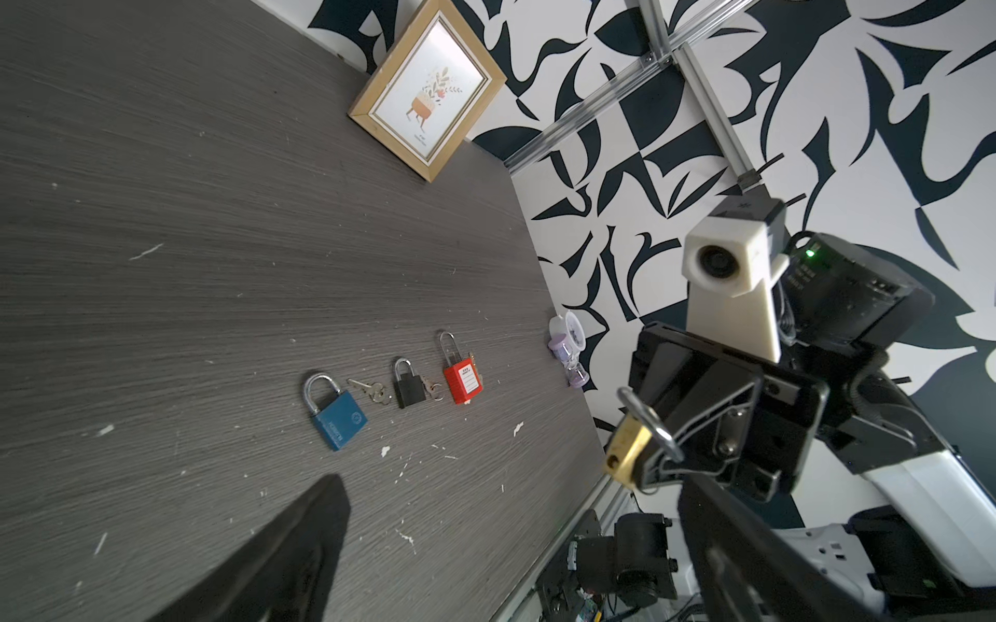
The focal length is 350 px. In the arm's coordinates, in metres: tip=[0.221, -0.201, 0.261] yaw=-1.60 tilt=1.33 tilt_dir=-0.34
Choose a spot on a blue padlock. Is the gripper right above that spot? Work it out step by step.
Blue padlock: pixel (340, 420)
Going straight down, the gripper lands at: (185, 570)
Gap right in the picture ~ 0.060 m
Gap up in the picture ~ 0.103 m
Picture right, in the arm's axes = (cos(yaw), sin(yaw)) = (cos(-1.60), sin(-1.60)) = (-0.029, -1.000)
Picture up, in the arm's axes = (-sin(yaw), cos(yaw)) = (1.000, -0.029)
Move = gap right * picture right + gap up * picture up = 0.060 * (-0.029, -1.000) + 0.103 * (1.000, -0.029) = (0.101, -0.063) m
New position = tip + move = (0.221, -0.201) + (0.101, -0.063) = (0.322, -0.264) m
Distance to move = sqrt(0.101**2 + (-0.063)**2) = 0.119 m
Lined up (within 0.02 m)? 0.119 >= 0.02, so no
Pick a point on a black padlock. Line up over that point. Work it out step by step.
Black padlock: pixel (410, 390)
Going straight down, the gripper lands at: (185, 570)
Gap right in the picture ~ 0.127 m
Gap up in the picture ~ 0.157 m
Picture right, in the arm's axes = (cos(yaw), sin(yaw)) = (cos(-1.60), sin(-1.60)) = (-0.029, -1.000)
Picture up, in the arm's axes = (-sin(yaw), cos(yaw)) = (1.000, -0.029)
Move = gap right * picture right + gap up * picture up = 0.127 * (-0.029, -1.000) + 0.157 * (1.000, -0.029) = (0.153, -0.132) m
New position = tip + move = (0.221, -0.201) + (0.153, -0.132) = (0.374, -0.333) m
Distance to move = sqrt(0.153**2 + (-0.132)**2) = 0.202 m
Lined up already (within 0.02 m)? 0.202 >= 0.02, so no
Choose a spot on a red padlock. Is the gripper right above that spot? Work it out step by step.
Red padlock: pixel (461, 374)
Going straight down, the gripper lands at: (185, 570)
Gap right in the picture ~ 0.192 m
Gap up in the picture ~ 0.199 m
Picture right, in the arm's axes = (cos(yaw), sin(yaw)) = (cos(-1.60), sin(-1.60)) = (-0.029, -1.000)
Picture up, in the arm's axes = (-sin(yaw), cos(yaw)) = (1.000, -0.029)
Move = gap right * picture right + gap up * picture up = 0.192 * (-0.029, -1.000) + 0.199 * (1.000, -0.029) = (0.193, -0.198) m
New position = tip + move = (0.221, -0.201) + (0.193, -0.198) = (0.414, -0.399) m
Distance to move = sqrt(0.193**2 + (-0.198)**2) = 0.277 m
Lined up (within 0.02 m)? 0.277 >= 0.02, so no
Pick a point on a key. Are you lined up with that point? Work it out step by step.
Key: pixel (375, 390)
Going straight down, the gripper lands at: (185, 570)
Gap right in the picture ~ 0.092 m
Gap up in the picture ~ 0.146 m
Picture right, in the arm's axes = (cos(yaw), sin(yaw)) = (cos(-1.60), sin(-1.60)) = (-0.029, -1.000)
Picture up, in the arm's axes = (-sin(yaw), cos(yaw)) = (1.000, -0.029)
Move = gap right * picture right + gap up * picture up = 0.092 * (-0.029, -1.000) + 0.146 * (1.000, -0.029) = (0.143, -0.096) m
New position = tip + move = (0.221, -0.201) + (0.143, -0.096) = (0.364, -0.297) m
Distance to move = sqrt(0.143**2 + (-0.096)**2) = 0.172 m
Lined up (within 0.02 m)? 0.172 >= 0.02, so no
